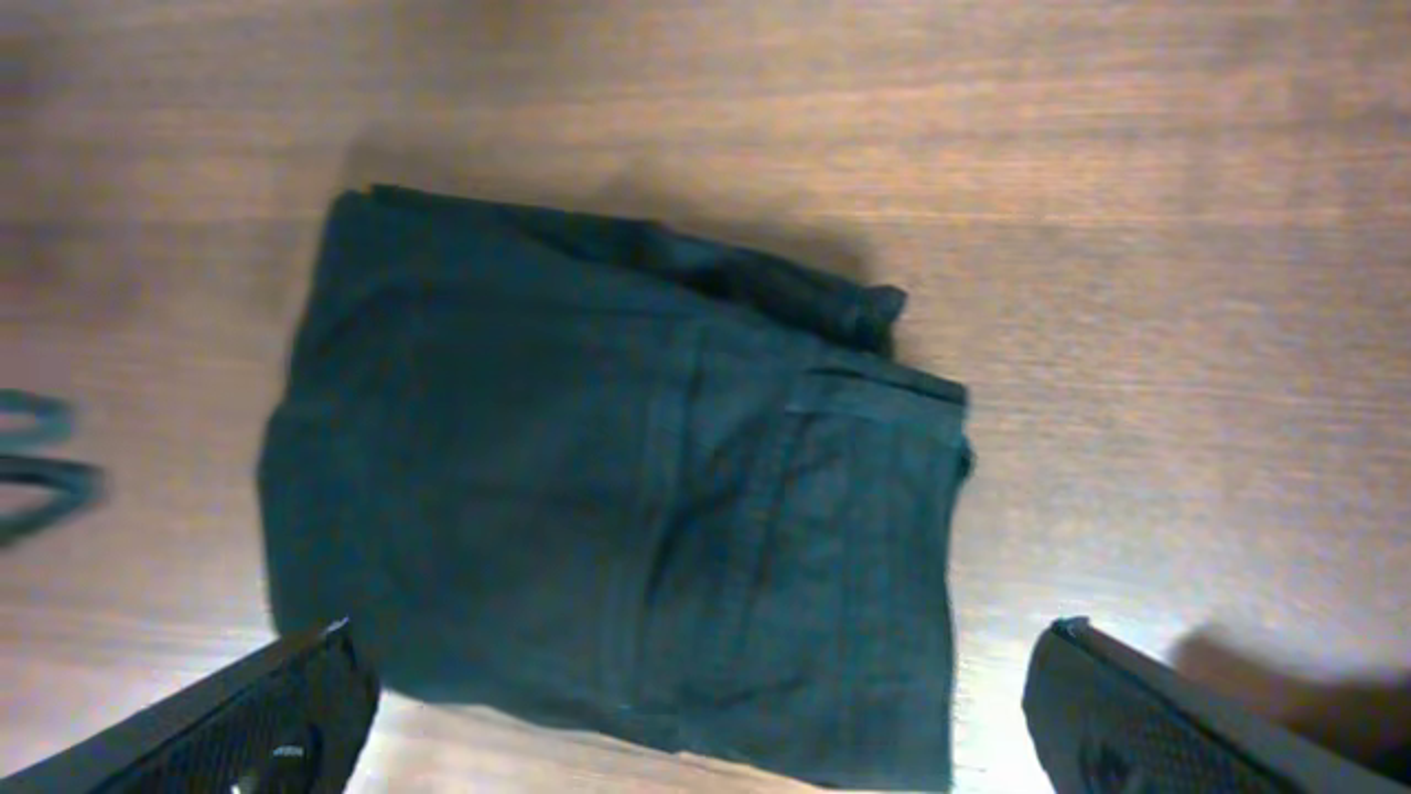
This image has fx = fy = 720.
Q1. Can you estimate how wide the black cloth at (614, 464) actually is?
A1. About 0.209 meters

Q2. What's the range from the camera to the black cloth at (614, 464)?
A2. About 0.274 meters

